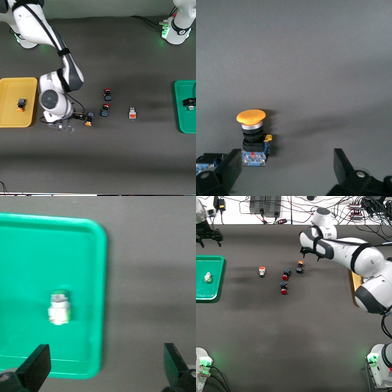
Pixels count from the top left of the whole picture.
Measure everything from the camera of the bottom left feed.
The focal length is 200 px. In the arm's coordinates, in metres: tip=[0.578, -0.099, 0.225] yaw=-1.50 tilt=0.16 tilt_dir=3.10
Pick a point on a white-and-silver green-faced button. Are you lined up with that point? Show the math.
White-and-silver green-faced button: pixel (59, 308)
Going straight down, the gripper lands at: (116, 286)
Error right in the picture ≈ -0.109 m
Error up in the picture ≈ -0.033 m
Picture right, in the arm's axes = (cos(yaw), sin(yaw)) = (cos(-1.50), sin(-1.50)) = (0.071, -0.997)
Picture up, in the arm's axes = (-sin(yaw), cos(yaw)) = (0.997, 0.071)
Move = error right · picture right + error up · picture up = -0.109 · (0.071, -0.997) + (-0.033) · (0.997, 0.071) = (-0.041, 0.106) m
Target = tip + move = (0.578, -0.099) + (-0.041, 0.106) = (0.537, 0.007) m
Distance to move = √((-0.041)² + 0.106²) = 0.114 m
Lined up (within 0.02 m)? 0.114 ≥ 0.02, so no
